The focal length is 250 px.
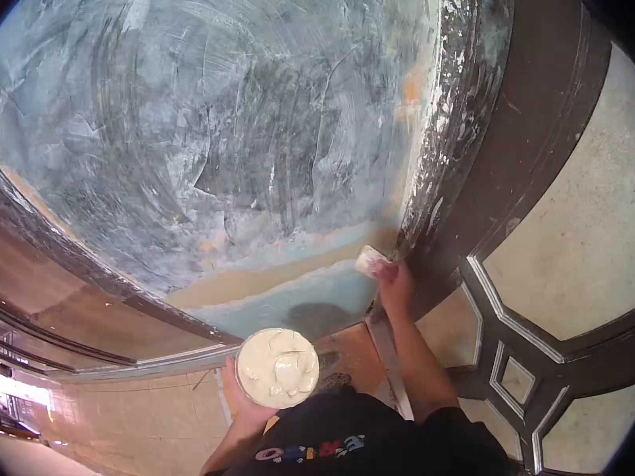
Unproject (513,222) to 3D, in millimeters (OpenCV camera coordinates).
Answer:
(324, -27, 304)

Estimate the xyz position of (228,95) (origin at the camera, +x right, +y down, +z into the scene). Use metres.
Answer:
(-0.087, -0.143, 0.202)

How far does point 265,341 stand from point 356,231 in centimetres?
28.1

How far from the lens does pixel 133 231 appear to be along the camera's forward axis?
0.938 ft

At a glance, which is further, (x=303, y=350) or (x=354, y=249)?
(x=354, y=249)

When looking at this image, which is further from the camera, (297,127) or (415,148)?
(415,148)

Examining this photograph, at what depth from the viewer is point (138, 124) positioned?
17.9 centimetres

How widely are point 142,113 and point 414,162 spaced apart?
39.6 centimetres

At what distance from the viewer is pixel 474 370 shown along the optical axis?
0.472m

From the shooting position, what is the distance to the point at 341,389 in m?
1.197

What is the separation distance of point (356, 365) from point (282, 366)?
109.7cm

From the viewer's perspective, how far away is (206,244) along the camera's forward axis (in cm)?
37.4

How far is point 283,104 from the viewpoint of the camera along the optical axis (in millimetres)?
233

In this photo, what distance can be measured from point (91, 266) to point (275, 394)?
424 mm

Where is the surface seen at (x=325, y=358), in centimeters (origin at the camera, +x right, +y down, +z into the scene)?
(5.8, 72.0, 134.1)

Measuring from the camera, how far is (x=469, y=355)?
51.0 centimetres

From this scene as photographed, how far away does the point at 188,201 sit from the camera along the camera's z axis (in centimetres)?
28.9

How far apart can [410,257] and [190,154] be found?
1.703ft

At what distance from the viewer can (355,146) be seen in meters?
0.315

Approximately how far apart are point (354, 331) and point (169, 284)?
3.948ft
